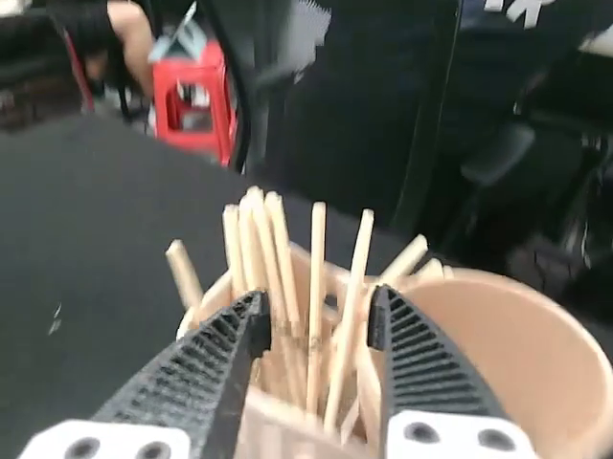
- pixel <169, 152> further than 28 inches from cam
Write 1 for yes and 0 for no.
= 0
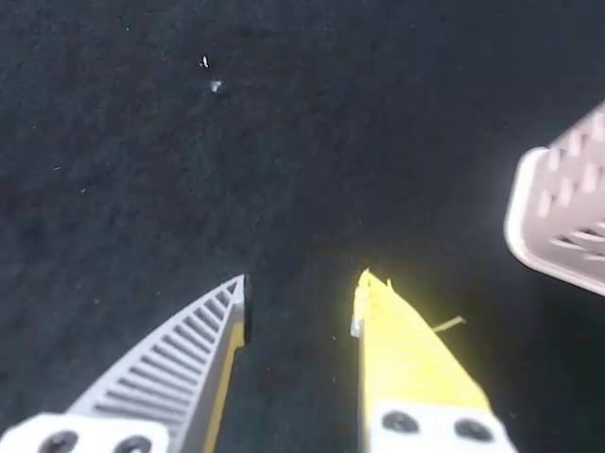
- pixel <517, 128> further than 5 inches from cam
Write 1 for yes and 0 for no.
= 1
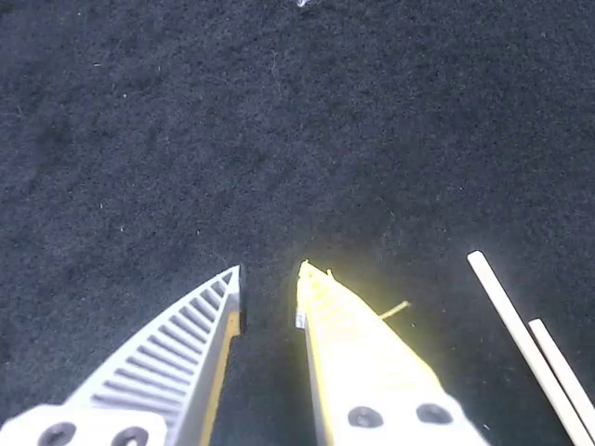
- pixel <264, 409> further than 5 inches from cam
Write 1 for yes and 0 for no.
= 1
